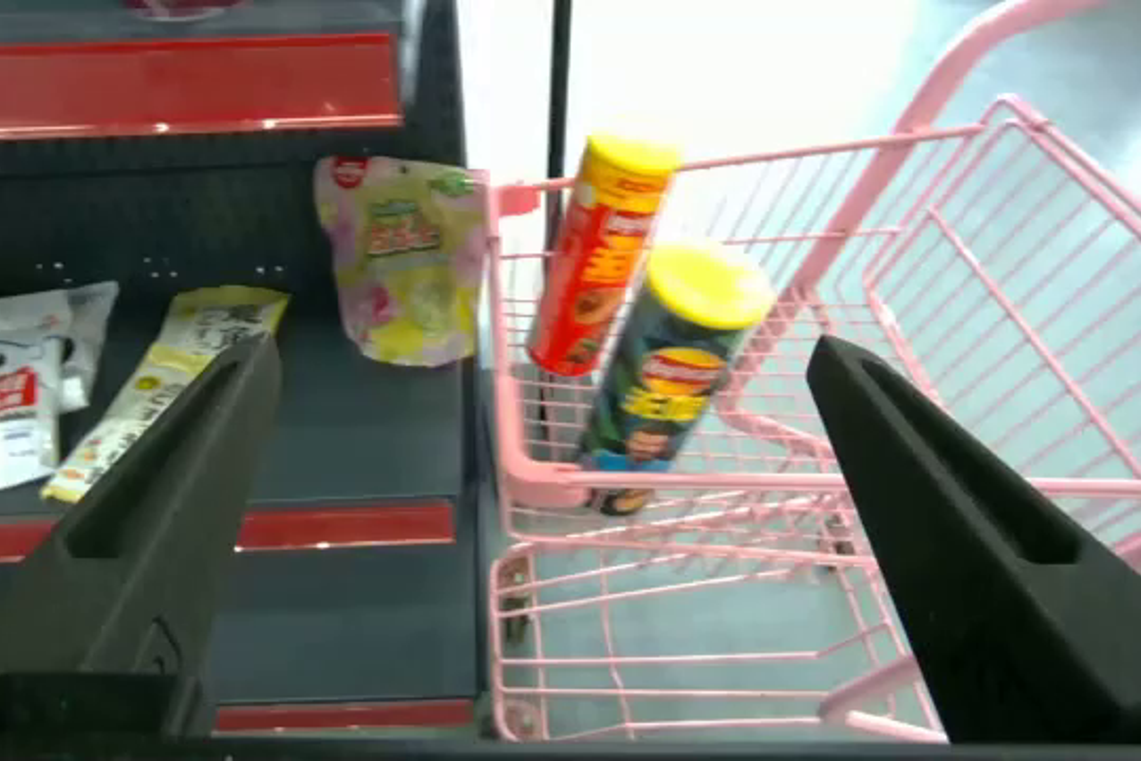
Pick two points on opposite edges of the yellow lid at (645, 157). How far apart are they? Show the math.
Real size ≈ 5.9 cm
Edge pixels: (588, 147), (678, 163)
Apparent size = √((678 − 588)² + (163 − 147)²) = 91 px
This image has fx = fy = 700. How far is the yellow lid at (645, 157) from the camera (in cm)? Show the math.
Distance from the camera = focal length × real size / apparent size = 700 × 5.9 / 91 = 45.4 cm
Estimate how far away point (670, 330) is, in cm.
36.6
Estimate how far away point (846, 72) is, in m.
2.38
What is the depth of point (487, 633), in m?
0.95
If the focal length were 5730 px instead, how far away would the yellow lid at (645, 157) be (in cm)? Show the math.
Distance from the camera = focal length × real size / apparent size = 5730 × 5.9 / 91 = 371.5 cm
